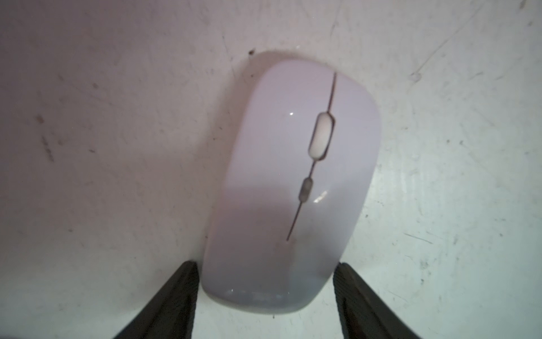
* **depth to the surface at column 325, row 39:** 0.079m
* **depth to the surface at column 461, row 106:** 0.092m
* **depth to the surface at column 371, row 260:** 0.109m
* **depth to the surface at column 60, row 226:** 0.087m
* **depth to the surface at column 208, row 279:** 0.076m
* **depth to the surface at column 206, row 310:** 0.106m
